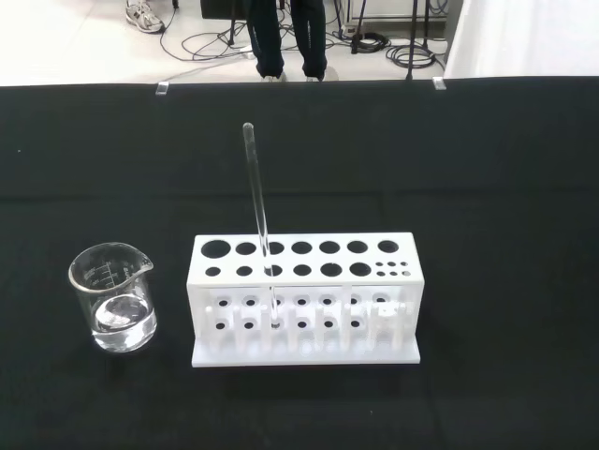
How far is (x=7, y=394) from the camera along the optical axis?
0.553m

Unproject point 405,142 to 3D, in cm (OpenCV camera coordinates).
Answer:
(16.2, -13.0, 89.6)

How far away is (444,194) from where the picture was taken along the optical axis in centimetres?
79.6

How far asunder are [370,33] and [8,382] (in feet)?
9.441

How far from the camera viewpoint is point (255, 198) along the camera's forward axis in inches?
19.70

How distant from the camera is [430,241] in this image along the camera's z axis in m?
0.722

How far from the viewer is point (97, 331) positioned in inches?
22.45

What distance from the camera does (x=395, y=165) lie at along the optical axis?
0.849 metres

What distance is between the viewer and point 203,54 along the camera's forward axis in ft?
9.507

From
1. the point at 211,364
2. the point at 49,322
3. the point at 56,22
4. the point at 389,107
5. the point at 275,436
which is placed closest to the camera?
the point at 275,436

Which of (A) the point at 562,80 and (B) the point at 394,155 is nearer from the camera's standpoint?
(B) the point at 394,155

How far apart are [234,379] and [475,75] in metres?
1.581

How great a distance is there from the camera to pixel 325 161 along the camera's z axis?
0.857m

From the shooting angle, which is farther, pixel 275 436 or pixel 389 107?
pixel 389 107

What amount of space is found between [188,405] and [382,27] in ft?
9.495

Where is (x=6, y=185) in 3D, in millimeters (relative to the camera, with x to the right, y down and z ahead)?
(-415, -57, 809)

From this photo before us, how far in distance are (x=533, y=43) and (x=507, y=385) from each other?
1355mm

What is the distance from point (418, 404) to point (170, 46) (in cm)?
277.8

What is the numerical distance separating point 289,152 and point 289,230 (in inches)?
7.20

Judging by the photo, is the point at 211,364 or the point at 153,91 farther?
the point at 153,91

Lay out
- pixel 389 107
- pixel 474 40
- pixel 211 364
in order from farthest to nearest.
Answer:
pixel 474 40 > pixel 389 107 > pixel 211 364

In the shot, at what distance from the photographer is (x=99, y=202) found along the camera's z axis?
0.780 m

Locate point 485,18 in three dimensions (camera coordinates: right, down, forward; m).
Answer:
(0.559, -0.635, 1.763)
